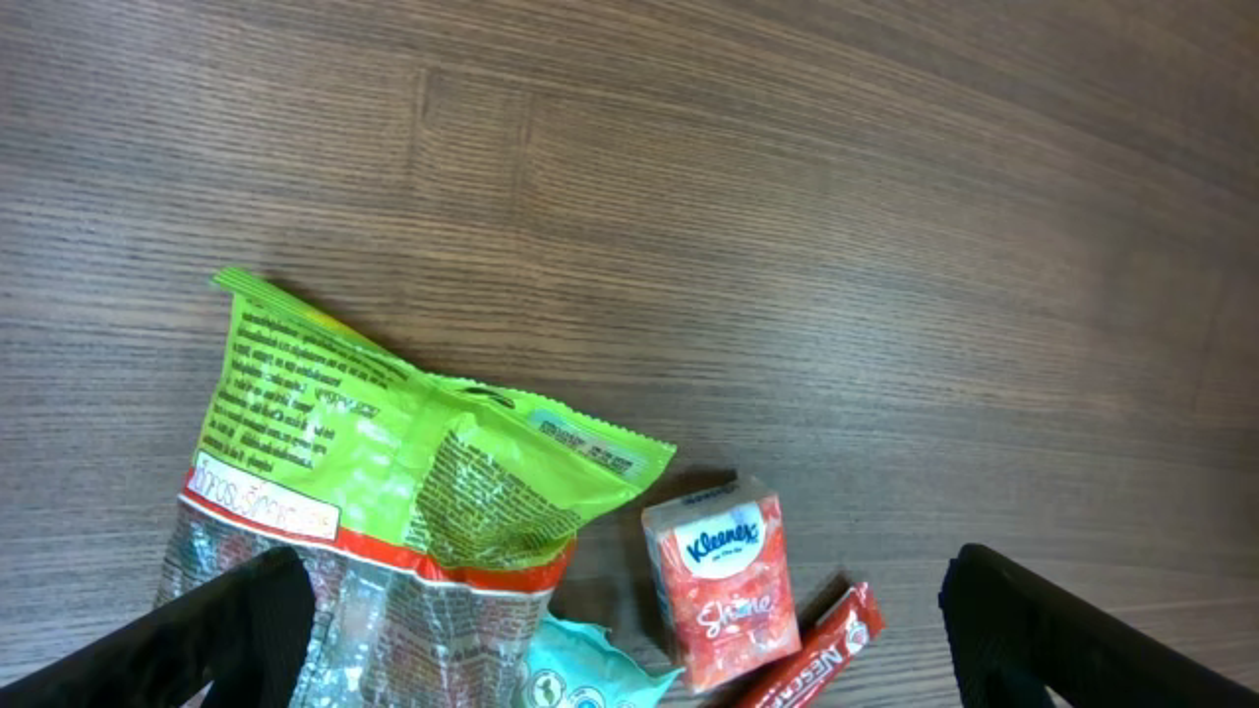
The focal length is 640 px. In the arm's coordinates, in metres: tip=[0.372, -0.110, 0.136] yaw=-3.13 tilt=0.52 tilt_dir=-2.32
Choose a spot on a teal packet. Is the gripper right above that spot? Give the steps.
Teal packet: pixel (583, 675)
Where the gripper would land: (497, 433)
Gap right in the image: about 0.032 m
Gap up in the image: about -0.095 m
Image right, in the arm's axes = (cos(yaw), sin(yaw)) = (cos(-3.13), sin(-3.13)) = (-1.000, -0.012)
Image up, in the arm's axes = (-sin(yaw), cos(yaw)) = (0.012, -1.000)
Move = gap right * image right + gap up * image up = 0.032 * (-1.000, -0.012) + (-0.095) * (0.012, -1.000) = (-0.033, 0.095) m
Target = tip + move = (0.372, -0.110) + (-0.033, 0.095) = (0.339, -0.015) m
Length of the move = sqrt((-0.033)^2 + 0.095^2) = 0.101 m
Lined up (within 0.02 m)? 0.101 >= 0.02, so no
